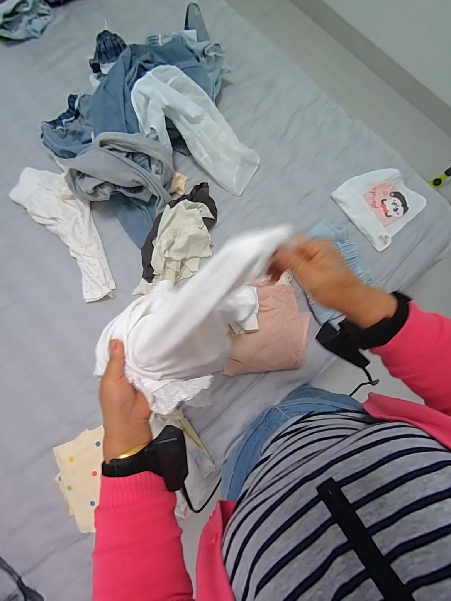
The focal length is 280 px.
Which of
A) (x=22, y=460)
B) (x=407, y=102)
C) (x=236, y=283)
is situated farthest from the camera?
(x=407, y=102)

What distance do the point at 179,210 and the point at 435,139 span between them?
161.9 cm

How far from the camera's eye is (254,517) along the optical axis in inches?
8.27

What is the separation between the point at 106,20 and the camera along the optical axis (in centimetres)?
99.3

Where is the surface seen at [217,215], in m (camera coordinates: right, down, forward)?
(-0.026, -0.258, 0.851)

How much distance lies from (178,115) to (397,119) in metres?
1.511

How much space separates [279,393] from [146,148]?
0.751m

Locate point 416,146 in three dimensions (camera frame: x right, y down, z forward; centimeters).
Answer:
(108.5, -87.0, 161.9)

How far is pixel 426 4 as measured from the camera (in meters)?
1.334

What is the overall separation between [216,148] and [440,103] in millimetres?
1428

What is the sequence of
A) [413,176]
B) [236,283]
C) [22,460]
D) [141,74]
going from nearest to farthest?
[236,283] < [22,460] < [141,74] < [413,176]

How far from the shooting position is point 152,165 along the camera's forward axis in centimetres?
77.4

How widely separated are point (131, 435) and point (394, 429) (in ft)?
0.942

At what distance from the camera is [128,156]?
0.759 meters

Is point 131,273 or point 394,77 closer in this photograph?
point 131,273

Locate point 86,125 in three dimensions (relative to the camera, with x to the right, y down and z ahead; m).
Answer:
(-0.433, -0.539, 0.866)

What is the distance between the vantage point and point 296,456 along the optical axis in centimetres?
31.6

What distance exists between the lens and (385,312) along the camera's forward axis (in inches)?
11.79

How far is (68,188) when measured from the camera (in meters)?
0.827

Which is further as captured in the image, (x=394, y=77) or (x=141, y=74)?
(x=394, y=77)

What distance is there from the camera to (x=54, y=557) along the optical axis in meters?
0.665

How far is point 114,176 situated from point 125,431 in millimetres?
662

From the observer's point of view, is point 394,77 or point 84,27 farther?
point 394,77
